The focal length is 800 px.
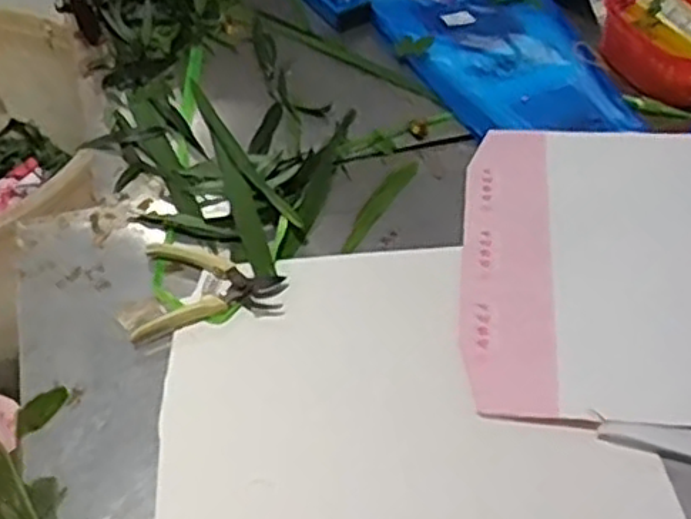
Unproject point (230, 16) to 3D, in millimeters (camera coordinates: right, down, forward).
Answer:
(-176, -370, 1263)

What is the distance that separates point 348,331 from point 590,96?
542 mm

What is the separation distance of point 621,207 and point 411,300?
0.332 m

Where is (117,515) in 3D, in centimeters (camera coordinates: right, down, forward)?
(-20.4, 23.0, 70.9)

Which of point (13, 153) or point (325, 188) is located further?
point (13, 153)

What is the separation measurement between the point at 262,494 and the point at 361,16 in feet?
2.537

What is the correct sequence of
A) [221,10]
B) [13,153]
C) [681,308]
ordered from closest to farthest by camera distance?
1. [681,308]
2. [221,10]
3. [13,153]

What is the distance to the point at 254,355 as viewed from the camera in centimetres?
82.5

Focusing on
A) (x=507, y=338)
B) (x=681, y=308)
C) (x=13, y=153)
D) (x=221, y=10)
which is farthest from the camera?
(x=13, y=153)

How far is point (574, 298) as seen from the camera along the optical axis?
1.000 meters

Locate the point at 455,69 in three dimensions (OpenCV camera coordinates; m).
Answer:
(0.158, -0.271, 1.166)

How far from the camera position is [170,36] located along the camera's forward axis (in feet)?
4.015

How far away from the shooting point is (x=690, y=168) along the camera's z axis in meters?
1.013

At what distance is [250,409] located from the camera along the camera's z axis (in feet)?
2.584

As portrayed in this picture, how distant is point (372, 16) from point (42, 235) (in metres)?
0.588

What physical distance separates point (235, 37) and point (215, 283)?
20.20 inches

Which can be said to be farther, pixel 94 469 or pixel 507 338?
pixel 507 338

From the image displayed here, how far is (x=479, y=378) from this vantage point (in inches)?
31.24

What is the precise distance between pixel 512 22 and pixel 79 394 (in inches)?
33.39

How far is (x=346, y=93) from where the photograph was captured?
45.45 inches

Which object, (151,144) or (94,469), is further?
(151,144)

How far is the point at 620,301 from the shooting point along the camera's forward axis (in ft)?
3.228

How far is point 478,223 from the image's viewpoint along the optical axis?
95.0 cm
